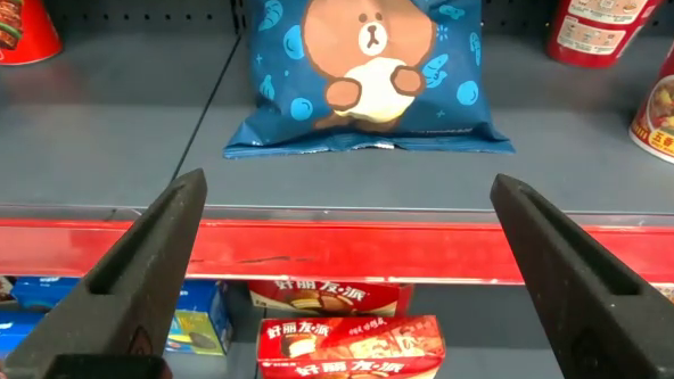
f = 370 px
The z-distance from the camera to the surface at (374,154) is 27.9 cm.
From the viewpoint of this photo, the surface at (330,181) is 25.6 cm away.
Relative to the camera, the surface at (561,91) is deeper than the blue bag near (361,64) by 10.6 cm.
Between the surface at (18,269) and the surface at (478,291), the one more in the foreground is the surface at (18,269).
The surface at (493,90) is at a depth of 35.3 cm.
